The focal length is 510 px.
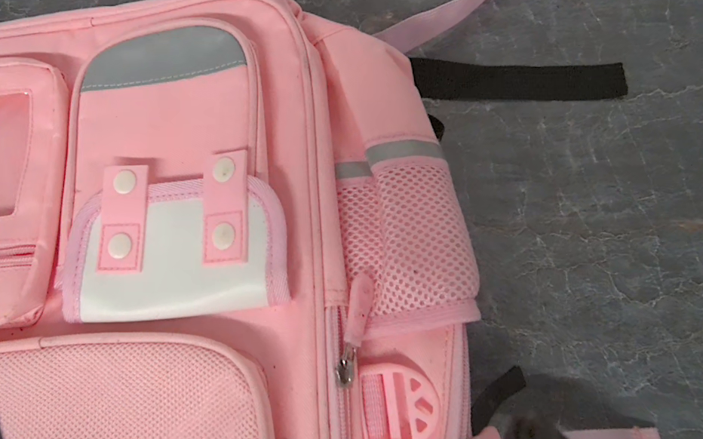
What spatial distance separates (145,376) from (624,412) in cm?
24.7

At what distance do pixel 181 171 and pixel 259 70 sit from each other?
0.066 m

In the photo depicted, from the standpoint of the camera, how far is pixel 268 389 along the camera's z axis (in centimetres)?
23.4

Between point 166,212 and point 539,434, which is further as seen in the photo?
point 166,212

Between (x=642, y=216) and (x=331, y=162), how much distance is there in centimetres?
19.8

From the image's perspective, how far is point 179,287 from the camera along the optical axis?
0.764ft

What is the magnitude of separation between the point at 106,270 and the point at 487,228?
0.753 feet

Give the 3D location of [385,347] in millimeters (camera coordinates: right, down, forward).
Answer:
(13, 52, 245)

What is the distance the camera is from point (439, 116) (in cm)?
37.1

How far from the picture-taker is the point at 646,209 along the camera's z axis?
0.345 m

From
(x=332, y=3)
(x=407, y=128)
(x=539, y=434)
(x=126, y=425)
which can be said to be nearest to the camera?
(x=539, y=434)

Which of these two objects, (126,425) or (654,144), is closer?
(126,425)

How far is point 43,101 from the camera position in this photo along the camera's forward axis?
0.889 feet

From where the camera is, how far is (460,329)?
24.1 centimetres

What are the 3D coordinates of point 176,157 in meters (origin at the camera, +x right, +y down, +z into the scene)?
(-0.092, -0.030, 0.254)

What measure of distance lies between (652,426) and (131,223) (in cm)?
28.2

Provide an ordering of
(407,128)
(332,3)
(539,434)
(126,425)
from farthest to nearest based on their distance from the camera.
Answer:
(332,3) > (407,128) > (126,425) > (539,434)

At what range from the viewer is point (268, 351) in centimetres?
23.8

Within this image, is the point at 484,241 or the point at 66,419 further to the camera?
the point at 484,241

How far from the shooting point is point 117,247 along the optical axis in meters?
0.238

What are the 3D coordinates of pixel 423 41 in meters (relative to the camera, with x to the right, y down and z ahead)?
(0.051, -0.125, 0.386)

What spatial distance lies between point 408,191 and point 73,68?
213mm

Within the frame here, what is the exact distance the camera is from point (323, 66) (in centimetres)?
27.5
